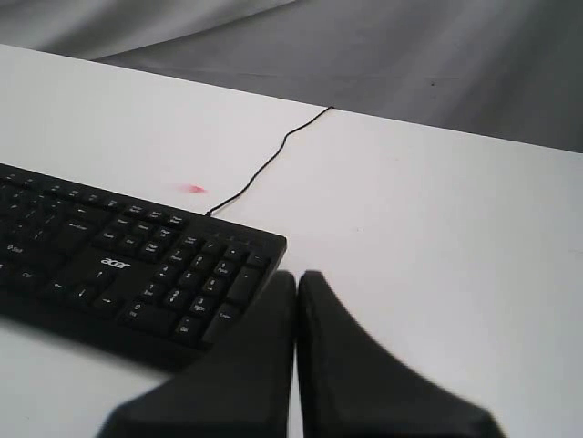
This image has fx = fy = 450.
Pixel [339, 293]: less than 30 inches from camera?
Yep
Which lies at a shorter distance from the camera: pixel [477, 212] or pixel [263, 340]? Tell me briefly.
Pixel [263, 340], by the look of it.
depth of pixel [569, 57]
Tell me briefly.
42.5 inches, roughly.
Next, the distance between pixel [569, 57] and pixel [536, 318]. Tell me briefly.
I'd say 37.3 inches.
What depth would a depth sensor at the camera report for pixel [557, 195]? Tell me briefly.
Pixel [557, 195] sits about 21.6 inches away.
